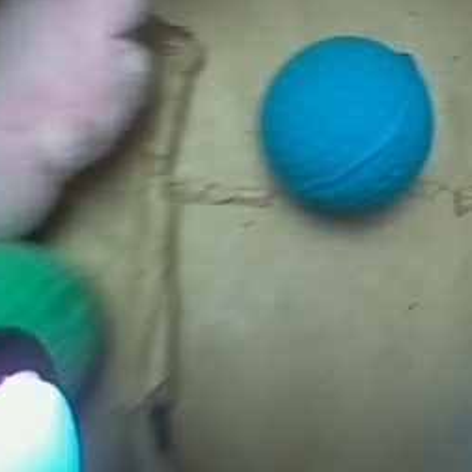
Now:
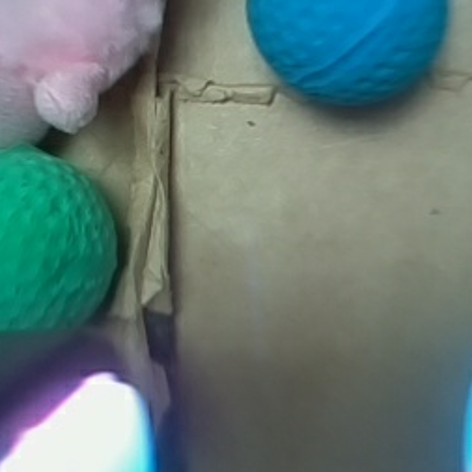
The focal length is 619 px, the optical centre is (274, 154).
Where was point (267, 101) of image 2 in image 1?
[264, 204]
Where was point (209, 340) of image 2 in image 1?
[206, 428]
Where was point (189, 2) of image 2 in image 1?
[197, 111]
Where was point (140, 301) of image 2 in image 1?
[144, 392]
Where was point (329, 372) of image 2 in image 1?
[318, 457]
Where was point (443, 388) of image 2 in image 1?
[422, 470]
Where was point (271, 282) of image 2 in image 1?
[265, 371]
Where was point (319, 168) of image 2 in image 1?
[311, 265]
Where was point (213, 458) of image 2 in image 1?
out of view
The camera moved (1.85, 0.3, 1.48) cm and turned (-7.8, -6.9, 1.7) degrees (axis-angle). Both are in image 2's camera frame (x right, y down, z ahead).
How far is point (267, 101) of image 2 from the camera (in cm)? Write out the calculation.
Same point in image 1: (264, 204)
Lens distortion: small
Corrected for the turn = (264, 204) rotated by (7.8, 6.9, -1.7) degrees = (339, 119)
Shift in x = 339 - 267 = 72 px
Pixels from centre = 339 - 274 = 65 px
Depth = (focal length · move right - pixels from centre · move ahead) / shift = (619 · 1.85 - 65 · 1.48) / 72 = (1145.15 - 96.2) / 72 = 1048.95 / 72 = 14.6 cm
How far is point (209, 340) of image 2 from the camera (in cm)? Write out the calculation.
Same point in image 1: (206, 428)
Lens distortion: small
Corrected for the turn = (206, 428) rotated by (7.8, 6.9, -1.7) degrees = (289, 332)
Shift in x = 289 - 209 = 80 px
Pixels from centre = 289 - 274 = 15 px
Depth = (focal length · move right - pixels from centre · move ahead) / shift = (619 · 1.85 - 15 · 1.48) / 80 = (1145.15 - 22.2) / 80 = 1122.95 / 80 = 14.0 cm
